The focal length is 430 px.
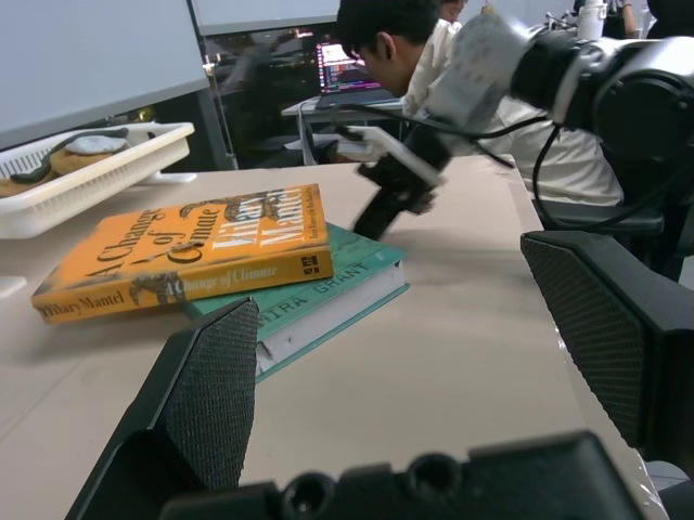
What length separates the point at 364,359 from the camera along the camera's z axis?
30.4cm

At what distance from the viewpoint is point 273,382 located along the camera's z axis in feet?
0.935

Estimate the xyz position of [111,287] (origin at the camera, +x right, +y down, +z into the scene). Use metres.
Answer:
(-0.175, 0.019, 0.313)

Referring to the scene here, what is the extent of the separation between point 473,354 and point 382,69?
818 millimetres

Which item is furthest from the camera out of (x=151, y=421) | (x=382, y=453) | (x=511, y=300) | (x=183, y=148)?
(x=183, y=148)

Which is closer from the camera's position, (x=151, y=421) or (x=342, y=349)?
(x=151, y=421)

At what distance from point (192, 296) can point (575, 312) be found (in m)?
0.289

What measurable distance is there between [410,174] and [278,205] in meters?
0.126

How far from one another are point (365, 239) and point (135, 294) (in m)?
0.196

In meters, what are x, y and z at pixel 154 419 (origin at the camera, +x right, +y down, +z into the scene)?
(-0.029, 0.024, 0.063)

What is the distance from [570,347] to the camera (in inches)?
3.44

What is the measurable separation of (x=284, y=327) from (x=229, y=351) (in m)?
0.205

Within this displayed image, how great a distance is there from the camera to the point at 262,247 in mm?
331

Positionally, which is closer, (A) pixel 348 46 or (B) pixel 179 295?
(B) pixel 179 295

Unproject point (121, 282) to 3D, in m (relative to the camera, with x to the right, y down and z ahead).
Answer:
(-0.166, 0.015, 0.312)

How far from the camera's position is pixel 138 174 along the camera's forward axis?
0.588 meters

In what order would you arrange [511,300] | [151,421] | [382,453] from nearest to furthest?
[151,421] → [382,453] → [511,300]

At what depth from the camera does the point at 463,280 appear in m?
0.386

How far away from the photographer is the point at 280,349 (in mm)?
297

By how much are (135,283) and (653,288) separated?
32.0 cm

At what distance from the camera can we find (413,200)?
1.287 feet

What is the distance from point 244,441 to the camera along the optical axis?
90mm

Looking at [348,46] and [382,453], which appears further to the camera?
[348,46]
